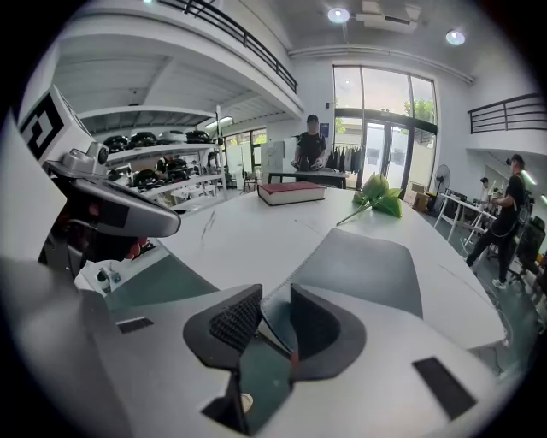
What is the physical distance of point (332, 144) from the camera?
350.5cm

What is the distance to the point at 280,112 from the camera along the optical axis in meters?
3.61

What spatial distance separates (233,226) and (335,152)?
4290 mm

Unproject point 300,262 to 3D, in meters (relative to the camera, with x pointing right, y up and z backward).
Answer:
(0.033, -0.062, -0.184)

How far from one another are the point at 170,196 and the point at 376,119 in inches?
232.01

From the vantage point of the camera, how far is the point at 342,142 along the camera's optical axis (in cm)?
352.9

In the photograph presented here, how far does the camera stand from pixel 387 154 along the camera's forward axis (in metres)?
3.08

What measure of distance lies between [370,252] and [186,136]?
2074 millimetres

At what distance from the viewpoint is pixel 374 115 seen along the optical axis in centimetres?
274.8

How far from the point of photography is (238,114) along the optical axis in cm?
343.8

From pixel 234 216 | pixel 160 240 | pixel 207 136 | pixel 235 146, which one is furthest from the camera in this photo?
pixel 235 146

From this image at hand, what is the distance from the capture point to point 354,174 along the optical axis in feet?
11.94

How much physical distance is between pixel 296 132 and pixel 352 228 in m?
4.58

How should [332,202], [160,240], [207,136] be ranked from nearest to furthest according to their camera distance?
[160,240], [332,202], [207,136]

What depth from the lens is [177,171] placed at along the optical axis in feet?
4.03

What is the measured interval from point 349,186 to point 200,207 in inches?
170.65

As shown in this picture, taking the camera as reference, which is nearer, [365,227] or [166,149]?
[365,227]

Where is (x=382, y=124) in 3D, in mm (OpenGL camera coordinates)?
(3200, 2930, -2761)

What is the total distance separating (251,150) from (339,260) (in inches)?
222.73

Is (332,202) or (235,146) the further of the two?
(235,146)

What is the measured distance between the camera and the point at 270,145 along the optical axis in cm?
401.6

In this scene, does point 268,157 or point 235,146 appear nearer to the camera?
point 268,157

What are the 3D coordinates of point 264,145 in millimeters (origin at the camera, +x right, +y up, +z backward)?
(-463, 2577, -4120)
